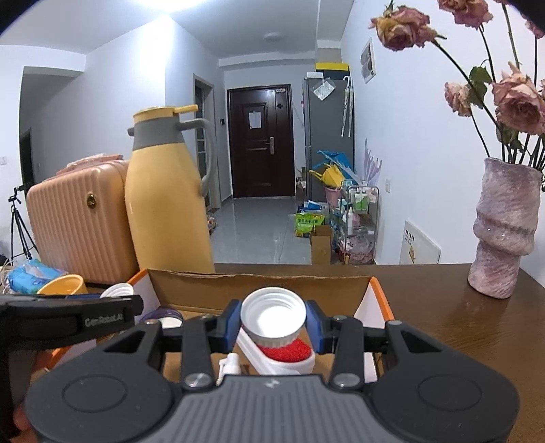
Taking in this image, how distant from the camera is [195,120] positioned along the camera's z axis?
347mm

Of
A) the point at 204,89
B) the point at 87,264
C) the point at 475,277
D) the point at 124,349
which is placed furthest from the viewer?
the point at 204,89

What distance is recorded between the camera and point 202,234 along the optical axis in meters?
0.422

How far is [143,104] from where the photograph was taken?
7.242ft

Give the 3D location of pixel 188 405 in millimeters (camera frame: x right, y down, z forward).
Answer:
(-19, 35, 46)

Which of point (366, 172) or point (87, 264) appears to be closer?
point (87, 264)

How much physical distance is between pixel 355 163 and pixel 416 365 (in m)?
2.821

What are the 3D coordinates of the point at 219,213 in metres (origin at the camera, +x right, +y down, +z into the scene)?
(-0.868, -0.534, 3.995)

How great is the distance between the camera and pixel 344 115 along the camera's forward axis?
2.515m

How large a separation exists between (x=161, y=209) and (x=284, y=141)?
4.351m

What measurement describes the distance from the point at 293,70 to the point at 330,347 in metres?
4.846

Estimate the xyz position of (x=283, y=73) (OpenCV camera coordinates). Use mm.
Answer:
(172, -3108, 3780)

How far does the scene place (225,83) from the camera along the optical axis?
396.9 centimetres

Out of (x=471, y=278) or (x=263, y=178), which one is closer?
(x=471, y=278)

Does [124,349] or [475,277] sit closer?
[124,349]

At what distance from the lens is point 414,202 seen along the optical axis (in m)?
1.202

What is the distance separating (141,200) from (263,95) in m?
4.533

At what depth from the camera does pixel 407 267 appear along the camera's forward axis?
1.536ft

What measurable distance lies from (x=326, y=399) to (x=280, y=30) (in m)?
3.990

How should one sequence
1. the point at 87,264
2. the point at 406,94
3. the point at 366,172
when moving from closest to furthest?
the point at 87,264
the point at 406,94
the point at 366,172

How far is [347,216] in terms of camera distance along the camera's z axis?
1.941m

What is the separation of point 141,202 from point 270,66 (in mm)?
4644

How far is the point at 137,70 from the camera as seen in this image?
6.707ft
